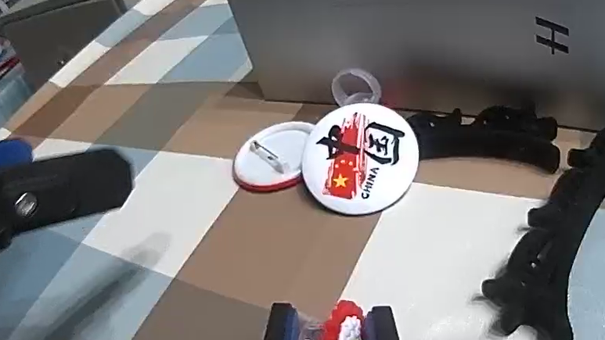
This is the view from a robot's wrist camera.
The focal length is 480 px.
A gripper closing on the white badge at (361, 158) needs an opening of about 4.2cm.
The grey box at (565, 34) sits 14.8cm from the camera.
